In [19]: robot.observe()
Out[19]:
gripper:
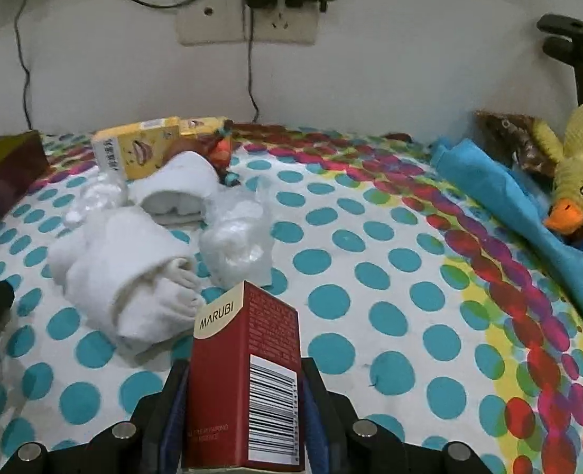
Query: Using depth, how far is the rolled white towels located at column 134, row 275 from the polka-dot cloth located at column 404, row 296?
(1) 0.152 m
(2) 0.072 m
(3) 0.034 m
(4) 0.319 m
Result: (1)
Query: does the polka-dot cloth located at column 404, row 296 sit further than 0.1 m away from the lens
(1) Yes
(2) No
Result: (1)
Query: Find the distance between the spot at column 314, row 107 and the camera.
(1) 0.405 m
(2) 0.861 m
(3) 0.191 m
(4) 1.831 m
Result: (1)
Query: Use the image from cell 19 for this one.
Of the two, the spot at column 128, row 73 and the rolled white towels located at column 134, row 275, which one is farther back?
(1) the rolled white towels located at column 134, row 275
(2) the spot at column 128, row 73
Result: (2)
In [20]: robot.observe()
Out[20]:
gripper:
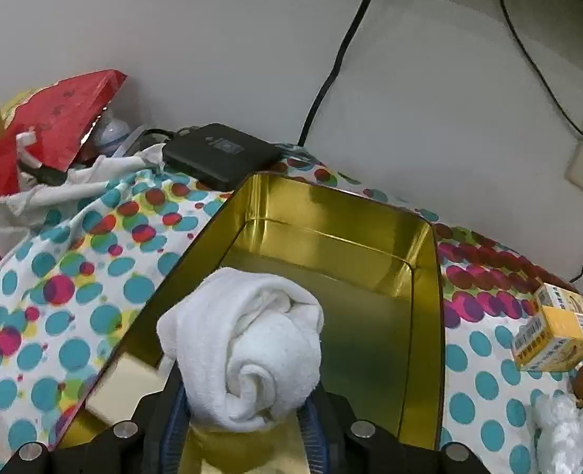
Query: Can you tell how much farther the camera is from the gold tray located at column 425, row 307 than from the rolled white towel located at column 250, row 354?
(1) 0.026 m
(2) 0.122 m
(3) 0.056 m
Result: (2)
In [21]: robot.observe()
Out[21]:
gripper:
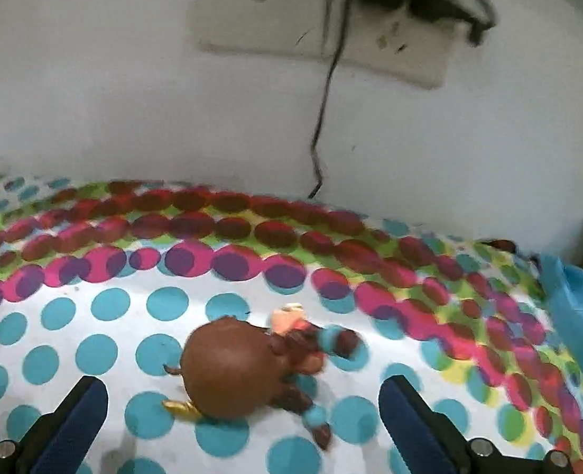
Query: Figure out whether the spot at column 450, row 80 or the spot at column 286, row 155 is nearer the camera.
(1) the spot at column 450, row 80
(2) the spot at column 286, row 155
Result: (1)
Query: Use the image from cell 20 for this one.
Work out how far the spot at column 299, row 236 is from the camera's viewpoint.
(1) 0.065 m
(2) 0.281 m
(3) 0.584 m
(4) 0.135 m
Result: (2)
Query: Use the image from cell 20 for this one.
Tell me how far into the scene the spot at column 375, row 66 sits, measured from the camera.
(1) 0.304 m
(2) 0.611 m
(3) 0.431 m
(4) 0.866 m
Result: (1)
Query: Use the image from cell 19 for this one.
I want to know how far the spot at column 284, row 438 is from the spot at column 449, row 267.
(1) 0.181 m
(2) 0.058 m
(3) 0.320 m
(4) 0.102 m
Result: (1)
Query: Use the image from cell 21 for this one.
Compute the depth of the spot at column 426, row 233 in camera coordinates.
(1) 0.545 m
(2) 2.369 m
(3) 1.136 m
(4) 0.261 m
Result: (4)
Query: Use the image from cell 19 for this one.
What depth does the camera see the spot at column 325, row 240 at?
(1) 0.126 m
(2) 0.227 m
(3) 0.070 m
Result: (2)
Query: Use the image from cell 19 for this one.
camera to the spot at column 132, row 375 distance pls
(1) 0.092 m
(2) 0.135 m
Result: (2)
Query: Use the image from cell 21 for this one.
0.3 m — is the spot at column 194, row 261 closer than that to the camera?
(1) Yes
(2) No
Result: (1)
